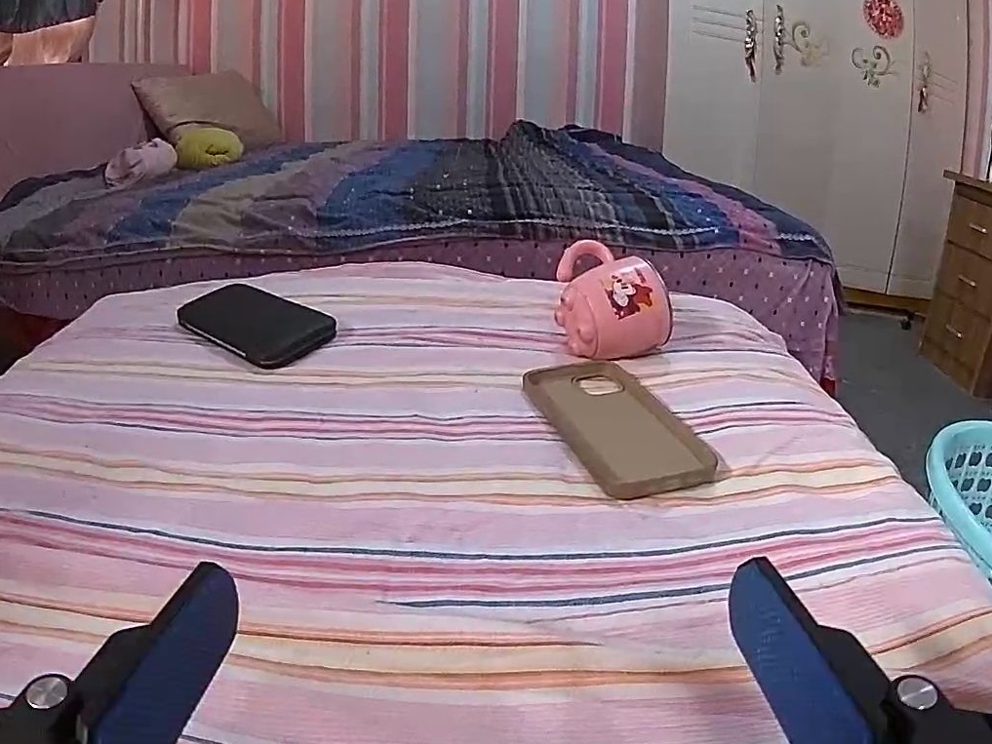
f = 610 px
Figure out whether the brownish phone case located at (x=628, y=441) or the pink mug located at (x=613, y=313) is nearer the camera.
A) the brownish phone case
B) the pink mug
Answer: A)
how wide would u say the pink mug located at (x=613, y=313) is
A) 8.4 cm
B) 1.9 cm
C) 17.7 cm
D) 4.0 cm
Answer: A)
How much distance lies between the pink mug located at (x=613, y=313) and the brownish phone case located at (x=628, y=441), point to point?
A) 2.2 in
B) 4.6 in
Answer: B)
